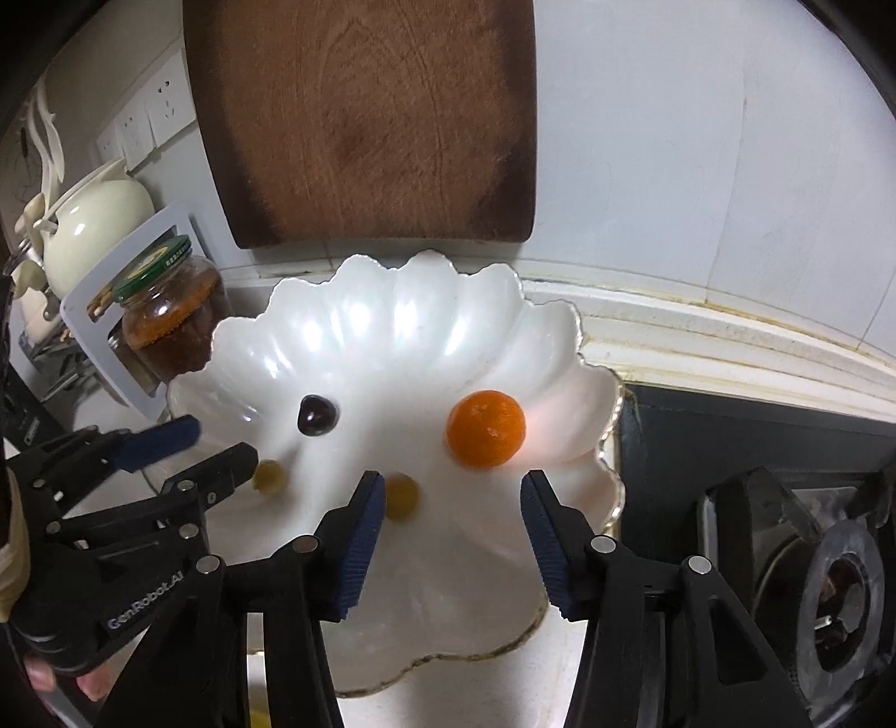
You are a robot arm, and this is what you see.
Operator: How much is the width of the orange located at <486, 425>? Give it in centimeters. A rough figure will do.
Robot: 4cm
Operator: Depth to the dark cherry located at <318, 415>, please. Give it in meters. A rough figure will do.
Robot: 0.22m
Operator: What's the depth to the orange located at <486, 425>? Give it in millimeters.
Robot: 185mm
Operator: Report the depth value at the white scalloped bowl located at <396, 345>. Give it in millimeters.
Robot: 274mm
